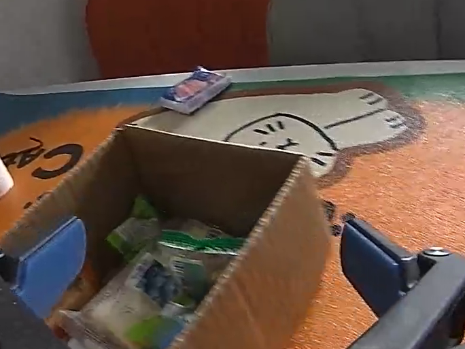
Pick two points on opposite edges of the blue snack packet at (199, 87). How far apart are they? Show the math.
Real size ~ 7.7 cm
Edge pixels: (170, 110), (220, 72)
Size in pixels = sqrt((220 - 170)**2 + (110 - 72)**2) = 63 px
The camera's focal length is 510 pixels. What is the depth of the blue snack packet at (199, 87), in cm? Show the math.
Depth = focal length * real size / size in pixels = 510 * 7.7 / 63 = 62.3 cm
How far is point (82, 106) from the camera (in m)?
0.684
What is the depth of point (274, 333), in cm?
25.5
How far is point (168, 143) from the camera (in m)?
0.350
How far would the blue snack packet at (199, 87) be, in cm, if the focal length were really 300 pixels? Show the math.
Depth = focal length * real size / size in pixels = 300 * 7.7 / 63 = 36.7 cm
